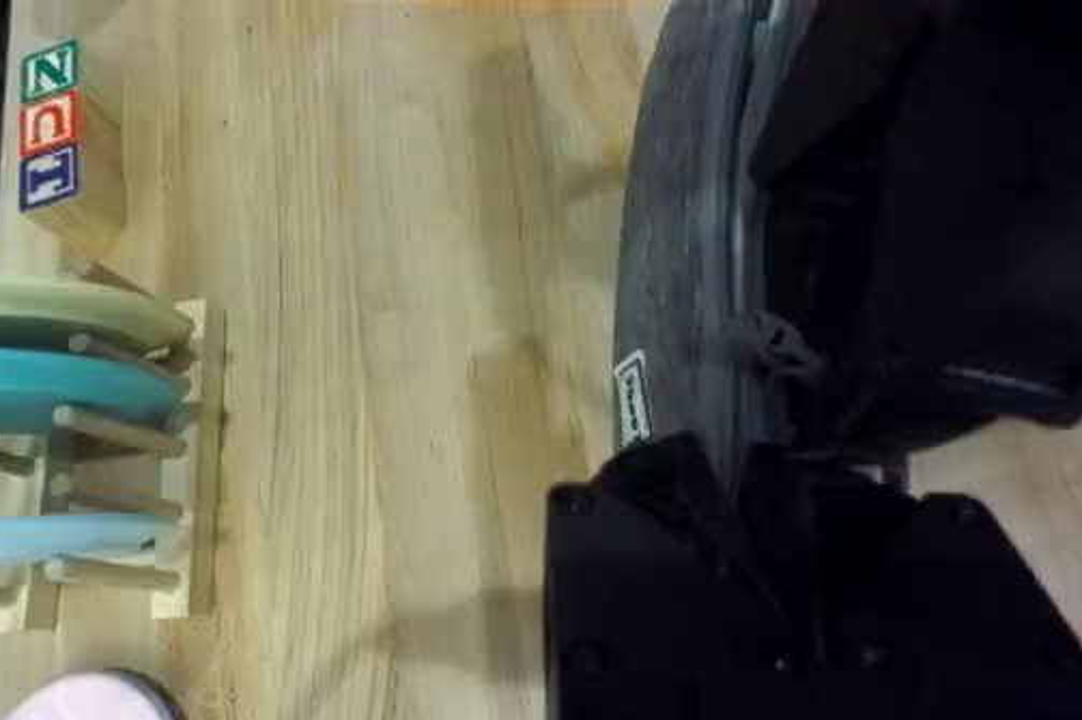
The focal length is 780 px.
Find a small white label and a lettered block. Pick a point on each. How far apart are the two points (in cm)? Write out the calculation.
Small white label: at (631, 372), depth ~ 23.9 cm
Lettered block: at (48, 119), depth ~ 35.1 cm
Difference across the image ~ 27.3 cm
Depth difference = 35.1 - 23.9 = 11.2 cm
Distance = sqrt(difference across the image**2 + depth difference**2) = sqrt(27.3**2 + 11.2**2) = 29.5 cm
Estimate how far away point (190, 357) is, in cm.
31.2
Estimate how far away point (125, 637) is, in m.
0.30
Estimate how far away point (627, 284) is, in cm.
24.8
